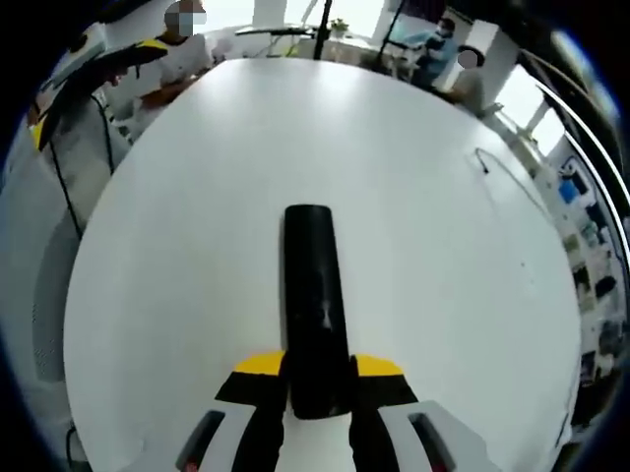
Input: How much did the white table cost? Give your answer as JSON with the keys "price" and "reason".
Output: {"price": null, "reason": "I can't tell what the table cost from a photo."}
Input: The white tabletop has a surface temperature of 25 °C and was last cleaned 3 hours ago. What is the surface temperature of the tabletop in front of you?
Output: 25 °C
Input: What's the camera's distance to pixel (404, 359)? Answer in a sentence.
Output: Pixel (404, 359) lies at roughly 132 mm from the camera.
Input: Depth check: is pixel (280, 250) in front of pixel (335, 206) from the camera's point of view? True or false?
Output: True.
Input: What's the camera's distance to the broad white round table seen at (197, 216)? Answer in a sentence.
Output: Measured from the camera, the broad white round table seen at (197, 216) is 154 mm away.
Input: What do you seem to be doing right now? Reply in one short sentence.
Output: I seem to be gripping a long black object on a white table.
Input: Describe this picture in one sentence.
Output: A gripper with black and yellow fingertips is at a long black object on a white tabletop, with people and windows in the background of a bright room.
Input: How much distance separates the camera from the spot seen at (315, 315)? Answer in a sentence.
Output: The picture puts the spot seen at (315, 315) at a depth of 111 mm.
